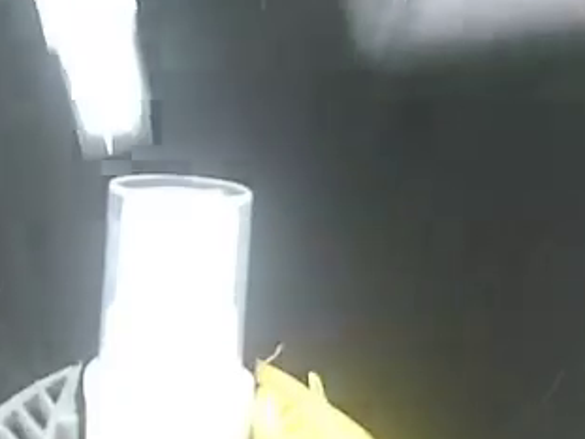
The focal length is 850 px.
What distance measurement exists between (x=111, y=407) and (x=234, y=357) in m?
0.019

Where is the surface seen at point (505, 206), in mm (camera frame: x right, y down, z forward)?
(62, -4, 258)

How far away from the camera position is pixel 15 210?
0.762 ft

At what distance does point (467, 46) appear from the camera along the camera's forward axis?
0.258 meters

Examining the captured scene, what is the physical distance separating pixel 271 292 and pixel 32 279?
0.068 metres

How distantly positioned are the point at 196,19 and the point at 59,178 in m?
0.059

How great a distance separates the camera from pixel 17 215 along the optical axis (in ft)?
0.761

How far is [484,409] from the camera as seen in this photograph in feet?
0.827

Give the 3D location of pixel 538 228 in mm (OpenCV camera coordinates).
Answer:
(73, 3, 260)

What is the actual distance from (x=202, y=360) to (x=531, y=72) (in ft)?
0.586

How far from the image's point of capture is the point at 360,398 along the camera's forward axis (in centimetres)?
24.3

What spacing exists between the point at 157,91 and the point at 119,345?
134mm

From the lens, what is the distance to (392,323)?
9.78 inches

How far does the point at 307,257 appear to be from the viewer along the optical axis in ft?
0.806

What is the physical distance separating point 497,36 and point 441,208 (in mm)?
53

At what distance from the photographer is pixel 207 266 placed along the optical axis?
0.390ft

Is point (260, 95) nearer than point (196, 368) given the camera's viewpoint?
No

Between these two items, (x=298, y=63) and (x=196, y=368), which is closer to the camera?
(x=196, y=368)

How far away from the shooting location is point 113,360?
0.117 metres

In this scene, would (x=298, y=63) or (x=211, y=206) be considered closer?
(x=211, y=206)

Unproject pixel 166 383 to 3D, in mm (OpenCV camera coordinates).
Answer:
(-17, 22, 114)
